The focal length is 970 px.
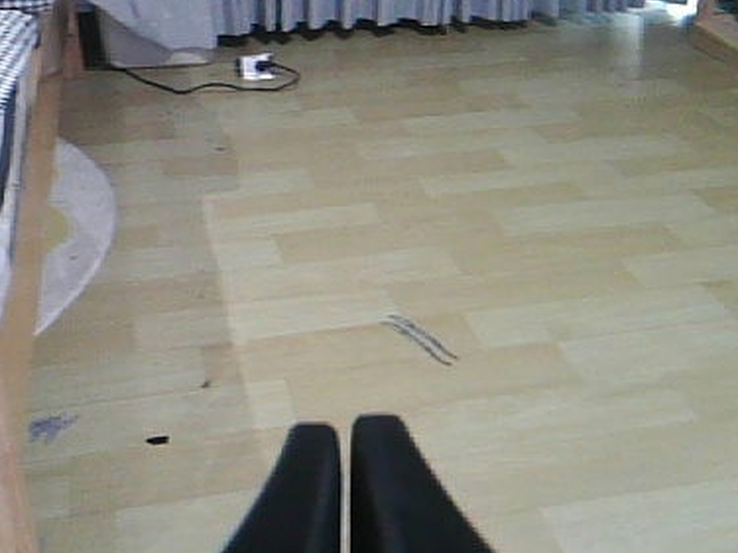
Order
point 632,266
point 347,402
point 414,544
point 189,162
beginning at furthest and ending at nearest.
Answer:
1. point 189,162
2. point 632,266
3. point 347,402
4. point 414,544

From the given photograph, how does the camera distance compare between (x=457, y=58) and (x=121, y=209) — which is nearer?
(x=121, y=209)

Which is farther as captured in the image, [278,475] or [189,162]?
[189,162]

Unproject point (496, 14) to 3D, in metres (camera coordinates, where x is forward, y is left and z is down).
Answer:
(3.353, -0.440, -0.902)

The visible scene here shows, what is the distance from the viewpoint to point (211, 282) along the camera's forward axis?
76.21 inches

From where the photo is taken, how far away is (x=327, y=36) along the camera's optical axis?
3.300 metres

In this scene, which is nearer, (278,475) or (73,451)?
(278,475)

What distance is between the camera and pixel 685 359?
5.729 feet

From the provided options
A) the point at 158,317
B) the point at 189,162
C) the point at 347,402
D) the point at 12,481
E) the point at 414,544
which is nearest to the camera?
the point at 414,544

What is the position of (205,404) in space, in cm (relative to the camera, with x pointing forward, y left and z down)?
(161.0, 26.9, 21.1)

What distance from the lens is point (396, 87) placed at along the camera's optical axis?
9.483ft

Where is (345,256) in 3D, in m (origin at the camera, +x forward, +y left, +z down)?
(2.032, 0.049, -0.041)

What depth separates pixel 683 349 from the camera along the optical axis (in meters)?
1.777

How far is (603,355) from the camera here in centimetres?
175.3

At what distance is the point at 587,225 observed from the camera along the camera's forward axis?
2.172 meters

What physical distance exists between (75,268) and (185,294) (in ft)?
0.796

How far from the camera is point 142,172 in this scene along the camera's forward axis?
237.1 cm

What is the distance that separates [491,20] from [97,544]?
8.518 feet

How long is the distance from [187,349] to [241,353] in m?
0.096

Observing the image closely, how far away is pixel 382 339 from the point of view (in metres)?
1.783

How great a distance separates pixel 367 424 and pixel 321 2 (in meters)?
3.226

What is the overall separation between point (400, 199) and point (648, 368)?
0.761m

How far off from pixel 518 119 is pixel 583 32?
0.855 m
